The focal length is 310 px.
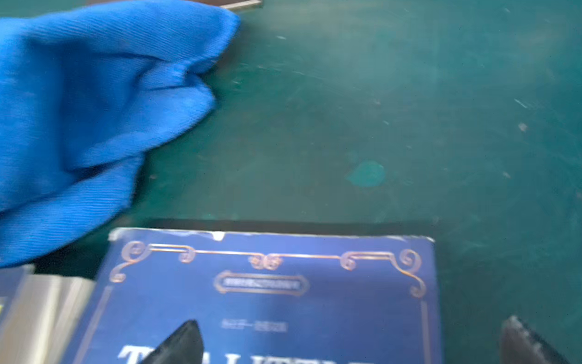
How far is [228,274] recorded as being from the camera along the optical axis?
0.470 feet

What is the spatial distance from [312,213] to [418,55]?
0.137 metres

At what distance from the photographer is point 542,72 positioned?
0.185 meters

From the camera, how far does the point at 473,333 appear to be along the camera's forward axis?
123 millimetres

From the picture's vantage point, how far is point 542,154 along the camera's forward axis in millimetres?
156

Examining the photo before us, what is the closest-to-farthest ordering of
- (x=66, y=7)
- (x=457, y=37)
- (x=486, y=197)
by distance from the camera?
(x=486, y=197) < (x=457, y=37) < (x=66, y=7)

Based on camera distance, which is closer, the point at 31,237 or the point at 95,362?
the point at 95,362

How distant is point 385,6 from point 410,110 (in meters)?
0.108

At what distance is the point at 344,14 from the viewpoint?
9.63 inches

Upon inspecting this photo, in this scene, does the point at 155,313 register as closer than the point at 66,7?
Yes

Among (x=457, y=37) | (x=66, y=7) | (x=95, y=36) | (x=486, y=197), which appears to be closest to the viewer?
(x=486, y=197)

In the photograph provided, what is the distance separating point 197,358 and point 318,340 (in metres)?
0.048

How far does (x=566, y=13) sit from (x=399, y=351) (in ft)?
0.895

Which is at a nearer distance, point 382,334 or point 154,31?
point 382,334

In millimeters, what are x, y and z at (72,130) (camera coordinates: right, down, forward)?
(-113, -25, 186)

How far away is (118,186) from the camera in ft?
0.597

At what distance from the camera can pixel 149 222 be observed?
0.178 m

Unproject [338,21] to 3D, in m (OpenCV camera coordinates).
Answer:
(0.039, -0.119, 0.241)

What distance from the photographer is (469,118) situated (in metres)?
0.176

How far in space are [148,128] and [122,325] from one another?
0.336 feet

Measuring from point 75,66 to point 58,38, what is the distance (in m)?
0.018

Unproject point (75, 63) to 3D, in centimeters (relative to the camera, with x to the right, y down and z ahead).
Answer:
(-10.9, -5.7, 18.1)

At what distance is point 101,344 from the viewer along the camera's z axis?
0.142 metres
